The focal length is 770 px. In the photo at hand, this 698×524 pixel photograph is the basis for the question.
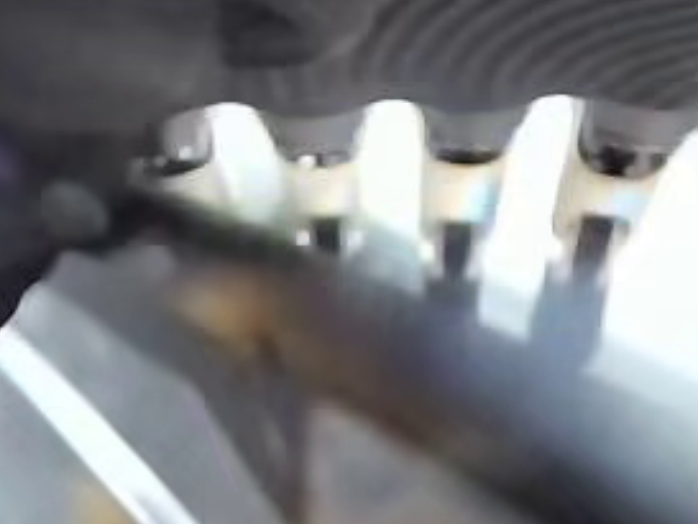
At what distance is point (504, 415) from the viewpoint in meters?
0.070

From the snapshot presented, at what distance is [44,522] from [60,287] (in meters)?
0.029

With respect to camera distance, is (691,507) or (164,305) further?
(164,305)

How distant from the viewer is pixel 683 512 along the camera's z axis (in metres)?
0.059

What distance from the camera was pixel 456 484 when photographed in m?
0.069

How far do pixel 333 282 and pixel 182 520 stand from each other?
0.100 ft

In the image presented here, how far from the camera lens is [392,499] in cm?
7.1

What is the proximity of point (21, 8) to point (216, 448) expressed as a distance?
0.173 feet

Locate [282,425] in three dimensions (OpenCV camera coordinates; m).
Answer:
(-0.007, 0.017, 0.079)

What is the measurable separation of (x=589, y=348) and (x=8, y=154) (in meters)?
0.053

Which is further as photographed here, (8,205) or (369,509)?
(369,509)

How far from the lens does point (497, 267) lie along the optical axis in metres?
0.089

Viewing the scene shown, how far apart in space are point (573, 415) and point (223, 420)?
0.037 metres

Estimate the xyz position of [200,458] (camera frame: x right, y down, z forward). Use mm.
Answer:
(-16, 22, 83)

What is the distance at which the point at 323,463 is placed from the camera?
0.075 meters

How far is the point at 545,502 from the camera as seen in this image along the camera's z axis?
0.216 feet

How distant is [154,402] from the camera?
3.50 inches

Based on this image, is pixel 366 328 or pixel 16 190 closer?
pixel 16 190

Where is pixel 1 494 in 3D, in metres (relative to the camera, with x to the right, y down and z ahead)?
(-0.043, 0.028, 0.091)

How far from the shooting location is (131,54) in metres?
0.046
